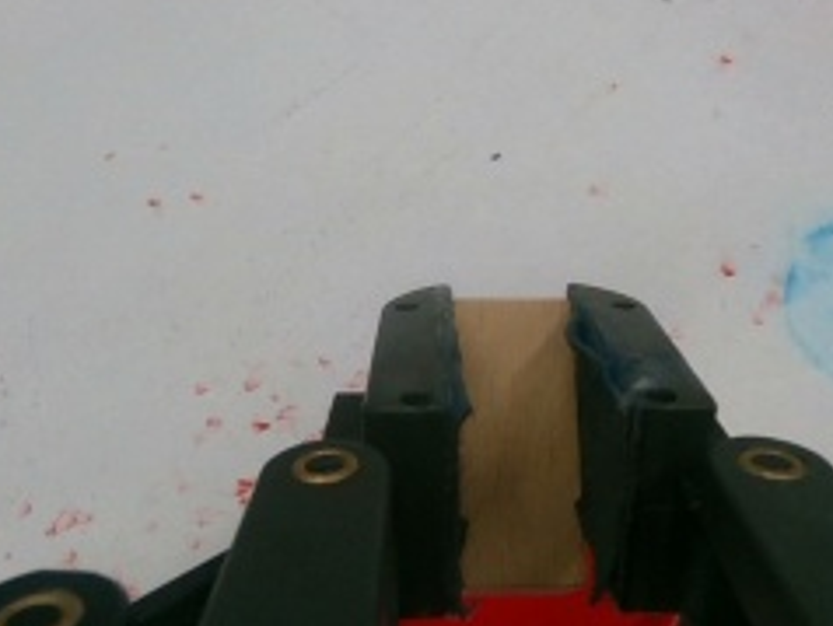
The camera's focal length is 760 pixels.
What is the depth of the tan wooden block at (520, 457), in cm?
10.7
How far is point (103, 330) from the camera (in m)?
0.194
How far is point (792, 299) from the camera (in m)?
0.188
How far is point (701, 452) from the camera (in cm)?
8.4
